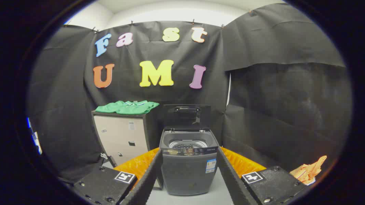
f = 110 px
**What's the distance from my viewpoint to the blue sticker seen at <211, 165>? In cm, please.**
The blue sticker seen at <211, 165> sits about 58.7cm away.

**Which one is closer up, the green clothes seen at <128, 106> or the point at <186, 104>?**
Closer: the green clothes seen at <128, 106>

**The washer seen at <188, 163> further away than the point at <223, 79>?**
nope

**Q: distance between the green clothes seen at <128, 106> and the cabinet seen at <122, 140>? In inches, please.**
roughly 9.9in

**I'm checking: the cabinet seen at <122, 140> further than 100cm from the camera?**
nope

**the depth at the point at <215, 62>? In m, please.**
Maybe 1.142m.

